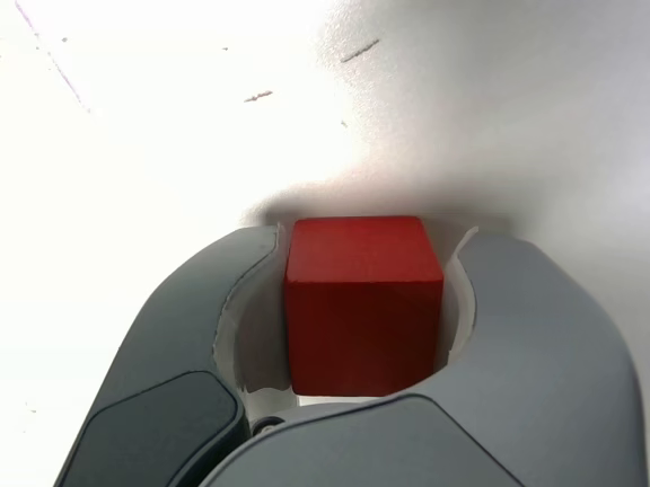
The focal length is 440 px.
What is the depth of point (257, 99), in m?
0.129
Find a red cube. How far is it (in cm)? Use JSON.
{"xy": [362, 281], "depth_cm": 10.8}
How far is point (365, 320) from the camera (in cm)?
11.3
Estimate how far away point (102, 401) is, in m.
0.072
